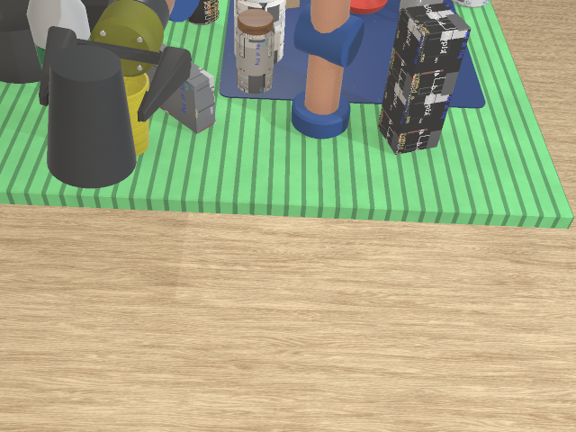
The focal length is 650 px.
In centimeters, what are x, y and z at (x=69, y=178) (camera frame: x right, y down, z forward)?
(-18.0, -3.1, 53.7)

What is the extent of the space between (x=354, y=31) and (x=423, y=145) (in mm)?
212

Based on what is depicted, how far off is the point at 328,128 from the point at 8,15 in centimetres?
60.9

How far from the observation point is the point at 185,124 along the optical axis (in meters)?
1.009

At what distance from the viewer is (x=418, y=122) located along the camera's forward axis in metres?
0.956

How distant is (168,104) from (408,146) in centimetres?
37.4

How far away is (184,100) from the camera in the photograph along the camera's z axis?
972mm

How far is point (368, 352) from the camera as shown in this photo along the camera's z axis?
5.132ft

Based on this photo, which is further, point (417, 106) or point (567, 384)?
point (567, 384)

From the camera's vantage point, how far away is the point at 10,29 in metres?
1.154

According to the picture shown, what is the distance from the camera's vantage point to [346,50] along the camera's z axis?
901 millimetres

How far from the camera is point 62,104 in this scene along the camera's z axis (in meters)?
0.498

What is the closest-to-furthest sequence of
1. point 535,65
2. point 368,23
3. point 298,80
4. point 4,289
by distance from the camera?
point 298,80
point 368,23
point 4,289
point 535,65

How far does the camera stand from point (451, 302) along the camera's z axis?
5.497 ft

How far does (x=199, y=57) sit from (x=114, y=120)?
656mm

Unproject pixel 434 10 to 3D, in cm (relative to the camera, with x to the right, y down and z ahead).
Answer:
(19.8, -27.8, 88.2)

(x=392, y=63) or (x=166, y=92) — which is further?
(x=392, y=63)

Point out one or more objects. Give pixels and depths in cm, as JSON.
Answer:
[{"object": "cup", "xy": [88, 119], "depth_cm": 50.3}, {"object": "box", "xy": [421, 76], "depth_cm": 89.0}, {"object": "jar", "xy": [255, 51], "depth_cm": 100.4}]
